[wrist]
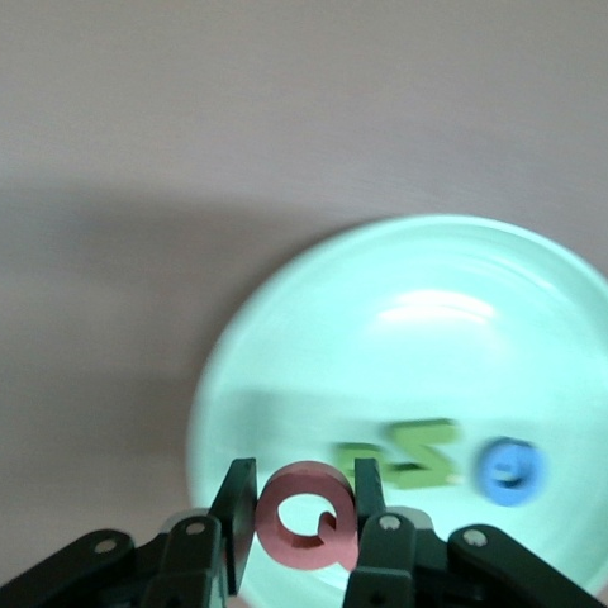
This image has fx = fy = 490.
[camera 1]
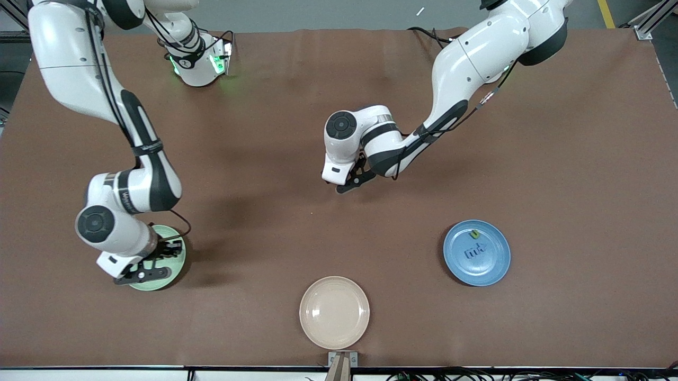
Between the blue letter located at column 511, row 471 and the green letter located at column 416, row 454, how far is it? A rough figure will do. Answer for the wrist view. 5 cm.
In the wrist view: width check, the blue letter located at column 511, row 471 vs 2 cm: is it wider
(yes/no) Yes.
